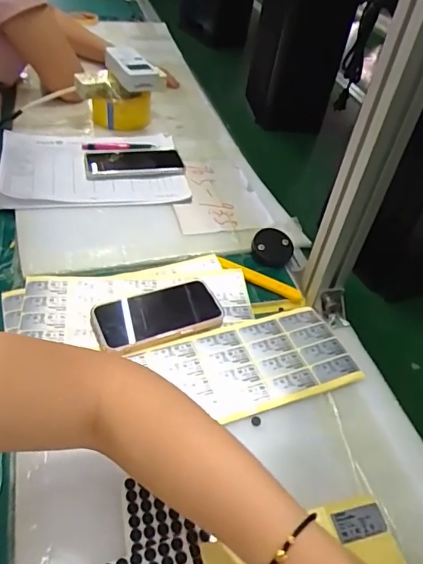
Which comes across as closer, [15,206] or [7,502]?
[7,502]

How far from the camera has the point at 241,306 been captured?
0.611 meters

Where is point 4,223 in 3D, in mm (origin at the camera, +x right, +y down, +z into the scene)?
(-298, -84, 688)

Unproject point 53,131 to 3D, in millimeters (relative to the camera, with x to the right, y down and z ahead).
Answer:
(-292, -279, 883)

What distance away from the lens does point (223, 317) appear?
23.29 inches

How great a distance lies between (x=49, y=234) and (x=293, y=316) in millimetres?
353

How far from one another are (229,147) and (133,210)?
277 mm

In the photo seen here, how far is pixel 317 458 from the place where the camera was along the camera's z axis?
0.462 metres

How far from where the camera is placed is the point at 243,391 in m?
0.516

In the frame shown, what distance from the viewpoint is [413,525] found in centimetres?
45.0

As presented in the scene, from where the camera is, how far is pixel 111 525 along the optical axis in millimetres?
408

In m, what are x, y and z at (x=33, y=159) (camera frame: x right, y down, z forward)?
(-0.297, -0.204, 0.795)

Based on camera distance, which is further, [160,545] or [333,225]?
[333,225]

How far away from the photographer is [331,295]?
60.7 centimetres

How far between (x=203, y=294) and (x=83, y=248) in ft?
0.593

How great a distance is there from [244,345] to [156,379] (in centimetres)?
20.8

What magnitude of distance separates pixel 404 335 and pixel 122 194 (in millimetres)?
462

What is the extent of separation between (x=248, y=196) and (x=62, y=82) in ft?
1.568

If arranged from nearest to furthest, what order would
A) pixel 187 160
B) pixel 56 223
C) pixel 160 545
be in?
pixel 160 545 < pixel 56 223 < pixel 187 160

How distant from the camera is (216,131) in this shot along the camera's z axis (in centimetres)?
95.0

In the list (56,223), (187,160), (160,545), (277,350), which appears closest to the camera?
(160,545)

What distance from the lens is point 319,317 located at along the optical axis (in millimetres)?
606

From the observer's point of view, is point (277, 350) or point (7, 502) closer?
point (7, 502)
